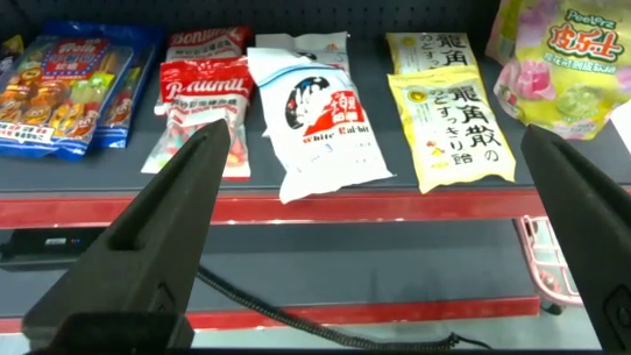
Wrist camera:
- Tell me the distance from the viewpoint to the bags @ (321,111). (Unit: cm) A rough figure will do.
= 46
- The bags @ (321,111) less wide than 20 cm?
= Yes.
